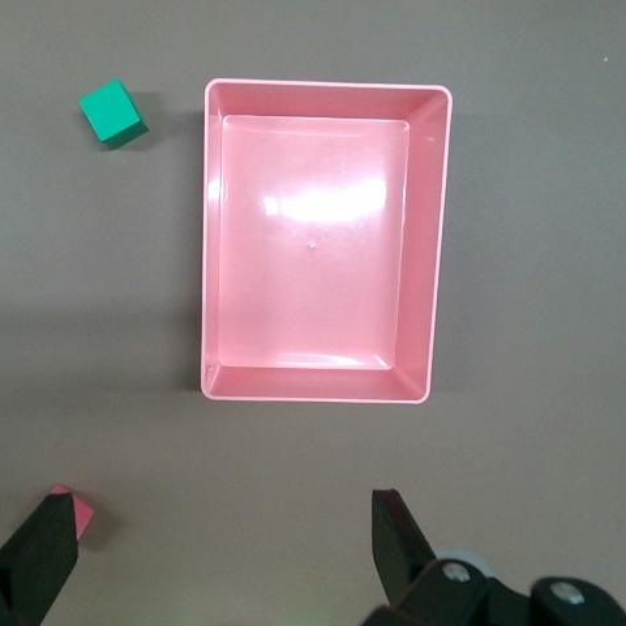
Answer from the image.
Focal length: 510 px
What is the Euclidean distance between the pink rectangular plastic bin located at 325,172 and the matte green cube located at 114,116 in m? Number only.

0.243

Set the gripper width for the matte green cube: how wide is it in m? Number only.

0.049

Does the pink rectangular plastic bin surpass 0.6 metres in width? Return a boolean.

False

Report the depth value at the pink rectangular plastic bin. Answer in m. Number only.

0.594

